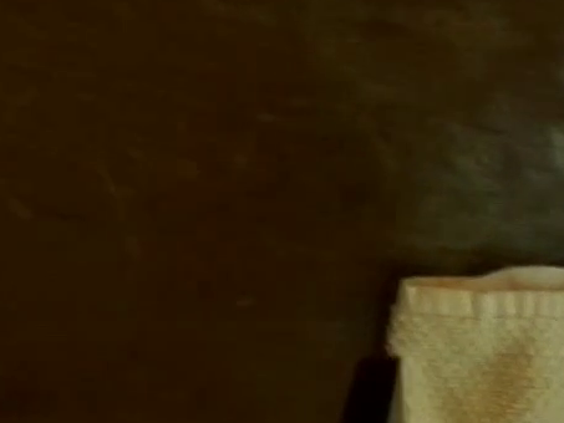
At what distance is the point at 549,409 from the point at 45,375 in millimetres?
170

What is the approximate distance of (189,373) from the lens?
328mm

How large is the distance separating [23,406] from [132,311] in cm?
4.7

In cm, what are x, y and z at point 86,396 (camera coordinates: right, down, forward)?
(-6.4, 6.3, 32.6)

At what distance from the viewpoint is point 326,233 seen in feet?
1.071

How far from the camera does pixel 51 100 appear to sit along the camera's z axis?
317 millimetres

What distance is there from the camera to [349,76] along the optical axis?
0.322m

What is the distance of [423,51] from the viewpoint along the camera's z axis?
0.323 meters

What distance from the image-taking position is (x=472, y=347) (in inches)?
12.25

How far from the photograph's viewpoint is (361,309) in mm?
330

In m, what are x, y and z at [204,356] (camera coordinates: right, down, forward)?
(-0.026, 0.051, 0.328)

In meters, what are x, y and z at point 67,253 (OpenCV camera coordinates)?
(-0.068, 0.014, 0.322)

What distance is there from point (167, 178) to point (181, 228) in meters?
0.017

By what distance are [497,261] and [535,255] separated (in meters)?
0.015

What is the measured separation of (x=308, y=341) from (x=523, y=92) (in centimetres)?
11.9

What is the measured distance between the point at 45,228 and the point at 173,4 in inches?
3.30

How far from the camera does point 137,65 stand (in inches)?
12.53

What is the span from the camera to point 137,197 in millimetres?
321
